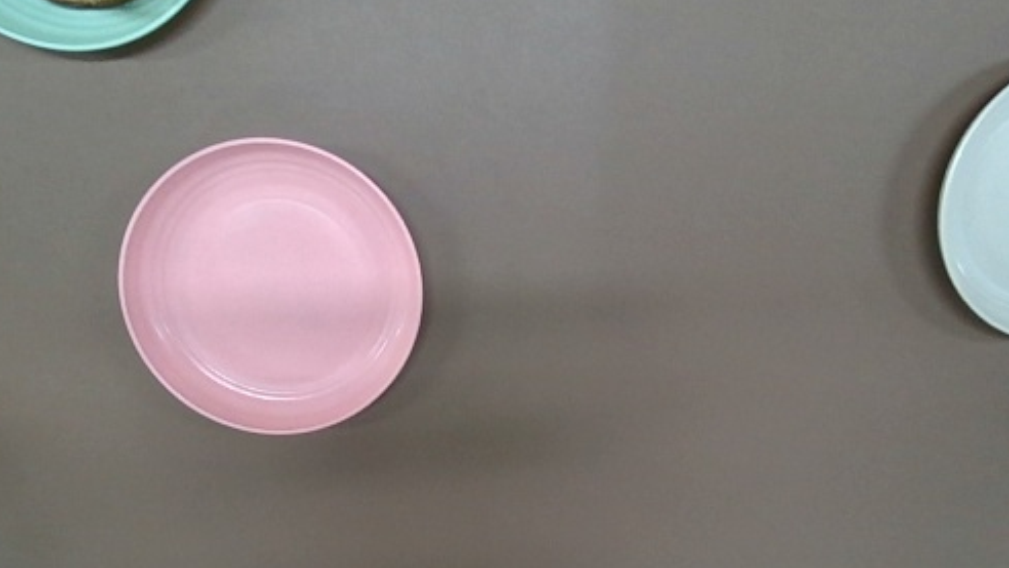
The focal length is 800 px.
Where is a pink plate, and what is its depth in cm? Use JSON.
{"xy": [271, 292], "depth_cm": 54.4}
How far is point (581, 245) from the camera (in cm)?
54.6
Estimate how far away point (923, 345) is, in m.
0.573
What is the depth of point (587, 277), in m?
0.552
